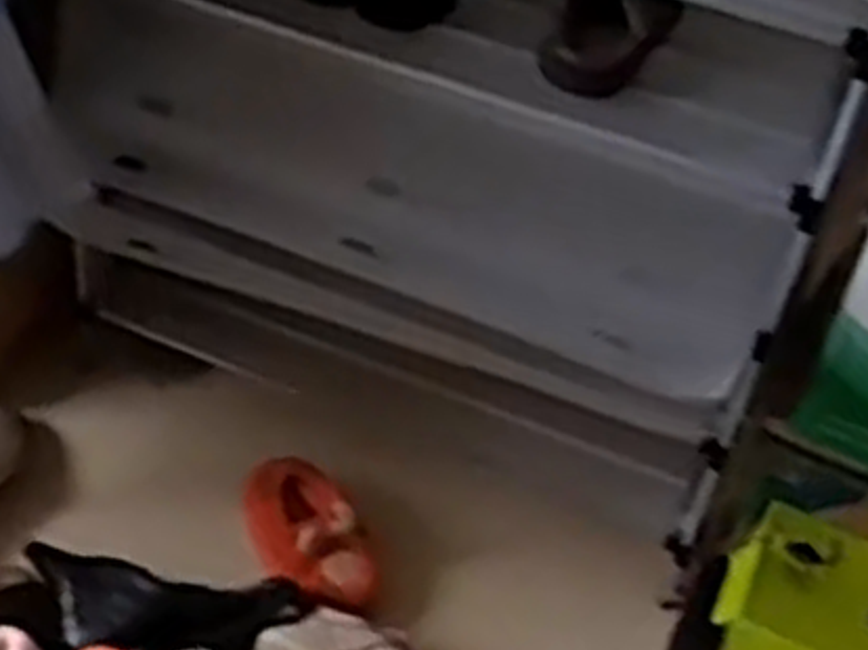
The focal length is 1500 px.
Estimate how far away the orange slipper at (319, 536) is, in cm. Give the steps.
Edges: (276, 458), (355, 614)
True size across the view: about 21.1 cm
Size in the image = sqrt((355 - 276)^2 + (614 - 458)^2) = 175 px
Distance = focal length * true size / size in the image = 1500 * 21.1 / 175 = 180.9 cm
